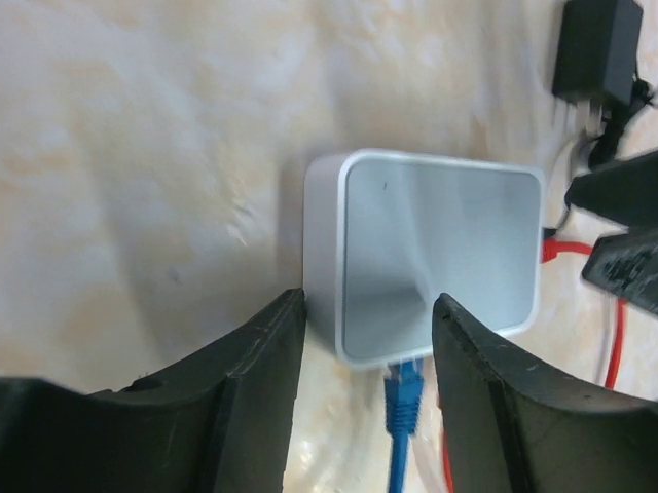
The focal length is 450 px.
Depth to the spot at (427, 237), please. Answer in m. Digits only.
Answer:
0.153
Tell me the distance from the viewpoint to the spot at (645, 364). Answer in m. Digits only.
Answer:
0.336
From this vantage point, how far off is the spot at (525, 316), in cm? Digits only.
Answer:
18.8
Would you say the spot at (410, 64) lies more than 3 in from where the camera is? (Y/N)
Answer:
Y
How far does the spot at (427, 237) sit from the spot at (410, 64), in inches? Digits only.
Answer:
2.7
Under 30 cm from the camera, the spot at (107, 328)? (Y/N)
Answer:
Y
